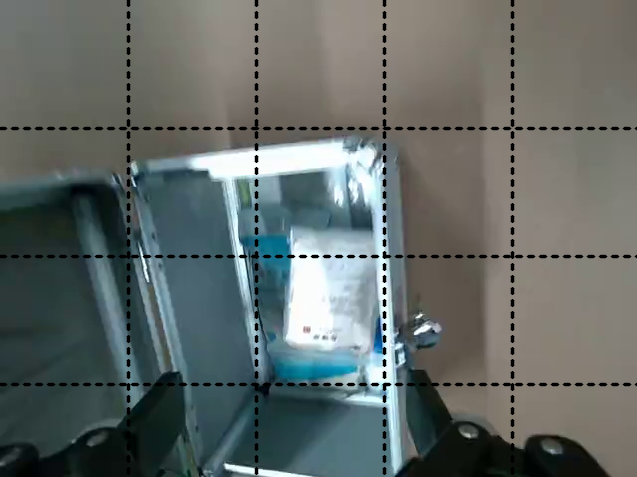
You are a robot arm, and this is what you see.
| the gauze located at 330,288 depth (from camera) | 29.2 centimeters |
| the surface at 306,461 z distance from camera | 30.9 centimeters |
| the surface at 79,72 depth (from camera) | 37.9 centimeters |
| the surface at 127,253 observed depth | 26.3 centimeters |
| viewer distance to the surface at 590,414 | 33.0 centimeters |
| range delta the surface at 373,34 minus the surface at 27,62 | -9.4 centimeters |
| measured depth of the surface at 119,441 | 9.6 centimeters |
